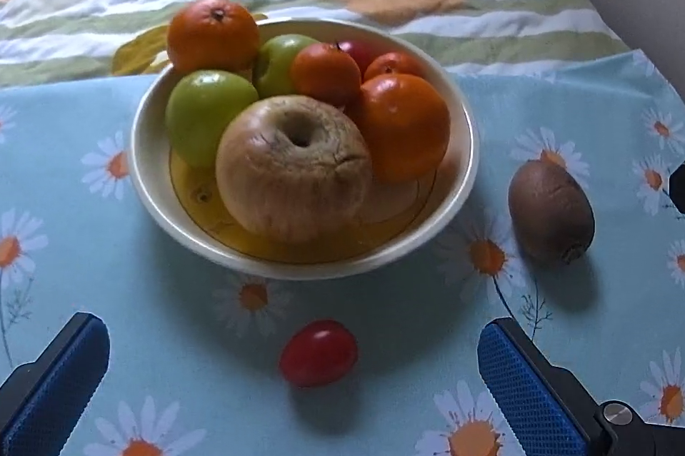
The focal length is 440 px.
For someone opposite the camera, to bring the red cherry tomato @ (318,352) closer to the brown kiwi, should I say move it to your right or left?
Left.
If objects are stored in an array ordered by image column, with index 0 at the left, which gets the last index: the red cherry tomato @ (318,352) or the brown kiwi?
The brown kiwi.
